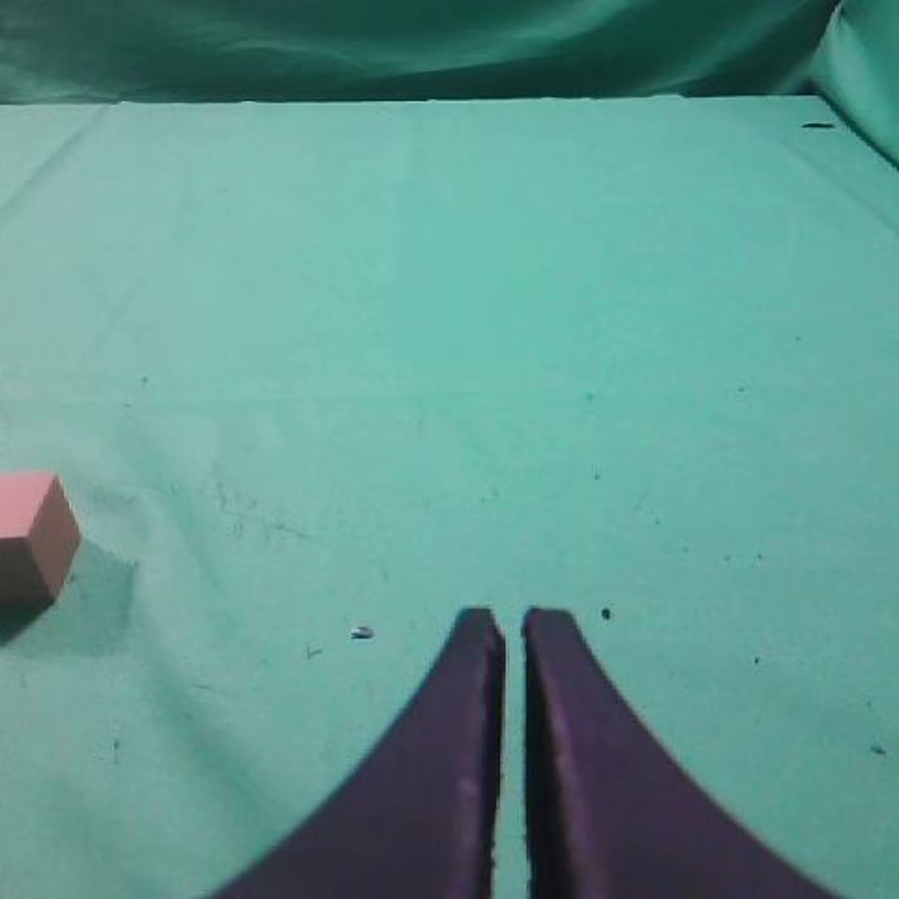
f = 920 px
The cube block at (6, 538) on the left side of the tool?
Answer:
Yes.
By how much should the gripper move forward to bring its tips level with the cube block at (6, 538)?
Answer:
14.1cm.
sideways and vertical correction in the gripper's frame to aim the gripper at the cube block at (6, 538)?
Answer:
Left 14.7cm, then down 7.5cm.
